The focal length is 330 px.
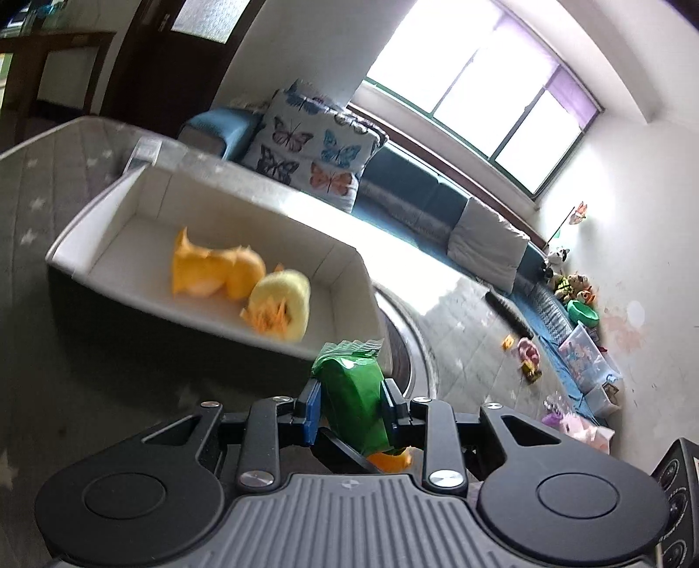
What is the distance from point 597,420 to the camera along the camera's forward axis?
1.443 metres

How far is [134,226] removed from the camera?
29.0 centimetres

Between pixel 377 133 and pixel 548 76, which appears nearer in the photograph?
pixel 377 133

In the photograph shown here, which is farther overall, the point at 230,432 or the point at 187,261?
the point at 187,261

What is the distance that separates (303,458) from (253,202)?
25.7cm

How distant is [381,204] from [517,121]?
166.2cm

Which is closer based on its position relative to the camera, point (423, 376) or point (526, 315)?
point (423, 376)

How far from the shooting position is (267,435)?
8.0cm

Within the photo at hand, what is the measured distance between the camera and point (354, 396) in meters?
0.139

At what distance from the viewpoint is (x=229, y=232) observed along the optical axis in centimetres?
34.4

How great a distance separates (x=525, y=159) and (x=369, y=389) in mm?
3176

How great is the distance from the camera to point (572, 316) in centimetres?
188.2

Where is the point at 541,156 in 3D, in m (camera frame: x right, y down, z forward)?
(1.781, -1.405, 2.455)

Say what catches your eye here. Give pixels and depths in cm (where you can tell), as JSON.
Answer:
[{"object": "green snack packet", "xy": [353, 396], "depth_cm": 13.9}, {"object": "grey star-patterned cloth", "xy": [53, 184]}, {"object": "butterfly cushion", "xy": [306, 140], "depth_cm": 146.4}, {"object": "white box", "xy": [205, 210], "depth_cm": 32.1}]

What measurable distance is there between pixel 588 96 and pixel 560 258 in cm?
168.6

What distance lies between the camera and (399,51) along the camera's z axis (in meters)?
1.960

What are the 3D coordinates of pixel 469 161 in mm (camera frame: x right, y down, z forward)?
(998, -1233, 2453)

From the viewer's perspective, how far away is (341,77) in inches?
62.78
